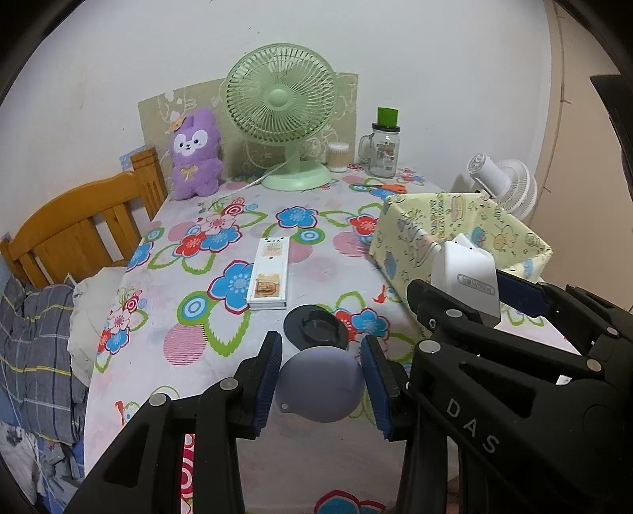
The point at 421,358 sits 6.5 cm from the camera.
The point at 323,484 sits 13.9 cm from the camera.
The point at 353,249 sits 35.4 cm from the camera.
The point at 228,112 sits 37.0 cm from the camera.
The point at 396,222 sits 24.9 cm from the camera.
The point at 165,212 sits 47.1 cm from the camera.
